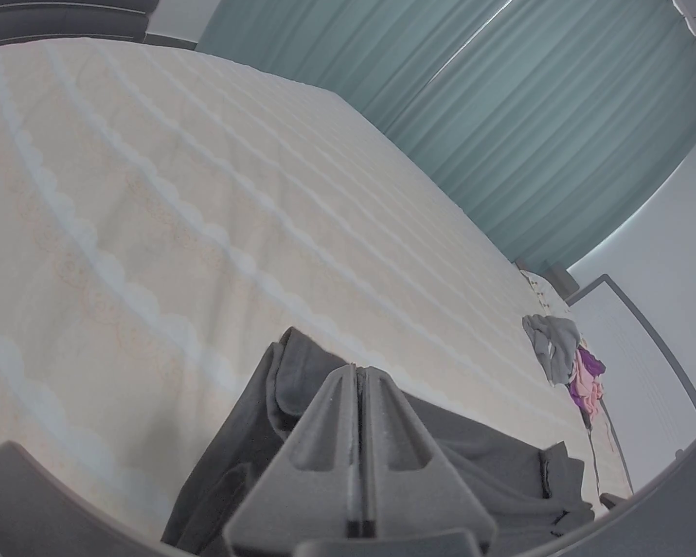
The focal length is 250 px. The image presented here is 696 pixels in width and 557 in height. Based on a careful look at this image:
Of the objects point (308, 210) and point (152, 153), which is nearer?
point (152, 153)

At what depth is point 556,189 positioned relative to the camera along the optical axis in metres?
1.31

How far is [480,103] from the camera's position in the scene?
3.840 ft

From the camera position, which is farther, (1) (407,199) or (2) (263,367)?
(1) (407,199)

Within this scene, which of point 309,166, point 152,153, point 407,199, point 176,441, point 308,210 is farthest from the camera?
point 407,199

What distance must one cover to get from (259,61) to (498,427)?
225.7 centimetres

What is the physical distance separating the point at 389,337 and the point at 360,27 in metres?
1.81

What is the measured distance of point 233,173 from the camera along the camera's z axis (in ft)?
0.78

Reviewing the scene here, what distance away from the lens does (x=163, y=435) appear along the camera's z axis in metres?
0.10

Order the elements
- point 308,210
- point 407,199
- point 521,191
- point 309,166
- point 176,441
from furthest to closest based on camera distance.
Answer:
point 521,191
point 407,199
point 309,166
point 308,210
point 176,441

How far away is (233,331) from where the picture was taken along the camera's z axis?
0.16 m

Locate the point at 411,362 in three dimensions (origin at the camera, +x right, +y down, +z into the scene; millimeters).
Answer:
(64, 86, 248)

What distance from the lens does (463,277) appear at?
0.52 metres

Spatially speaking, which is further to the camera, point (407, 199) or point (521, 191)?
point (521, 191)

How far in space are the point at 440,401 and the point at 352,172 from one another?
409mm

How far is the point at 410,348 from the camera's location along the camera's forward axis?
0.855 ft

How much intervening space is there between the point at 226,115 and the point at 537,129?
5.679 ft

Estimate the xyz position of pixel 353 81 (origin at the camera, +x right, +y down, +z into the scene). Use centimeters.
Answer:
(2.5, -124.5, 131.4)

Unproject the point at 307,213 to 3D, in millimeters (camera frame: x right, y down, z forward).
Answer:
(-48, -74, 284)

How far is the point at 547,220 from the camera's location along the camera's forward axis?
1.46 meters

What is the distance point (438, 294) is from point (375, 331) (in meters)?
0.18

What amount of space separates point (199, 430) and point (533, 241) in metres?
2.08

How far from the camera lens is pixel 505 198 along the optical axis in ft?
4.80
